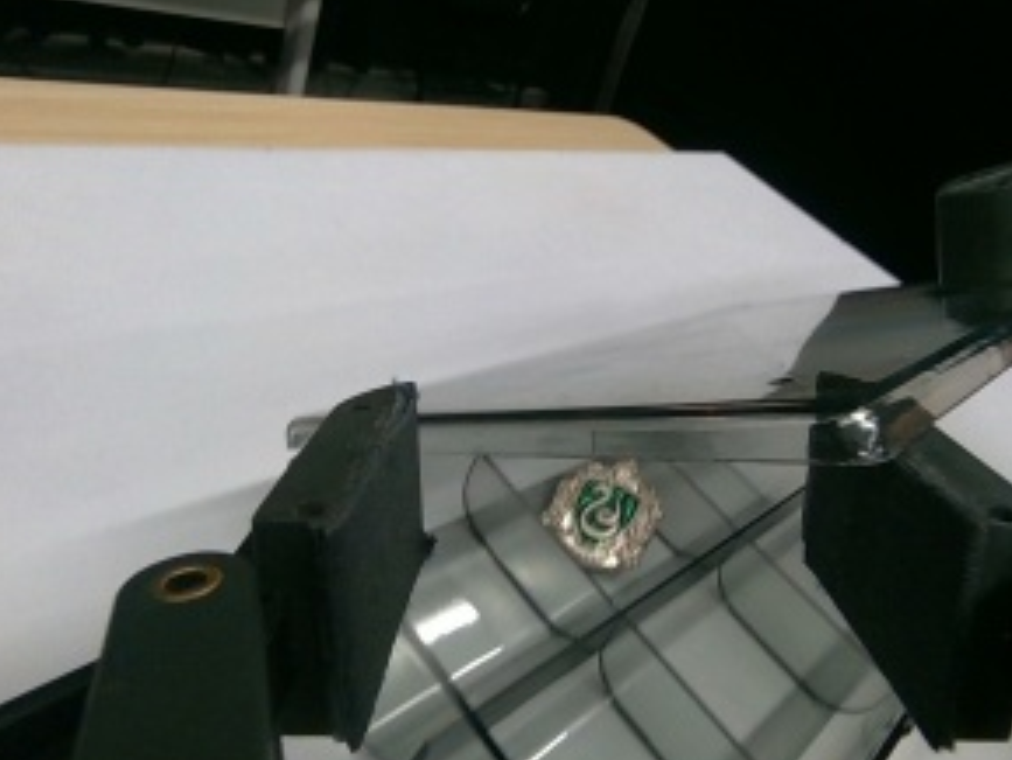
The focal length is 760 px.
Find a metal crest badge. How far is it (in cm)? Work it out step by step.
Position in the image: (604, 513)
Endpoints: (557, 487), (651, 534)
Span in pixels = √((651 − 557)² + (534 − 487)²) = 105 px
Physical span ≈ 3.3 cm
Depth = focal length × physical span ÷ span in pixels = 760 × 3.3 ÷ 105 = 23.9 cm
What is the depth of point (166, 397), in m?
0.220
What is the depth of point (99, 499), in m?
0.188
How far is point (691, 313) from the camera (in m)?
0.385
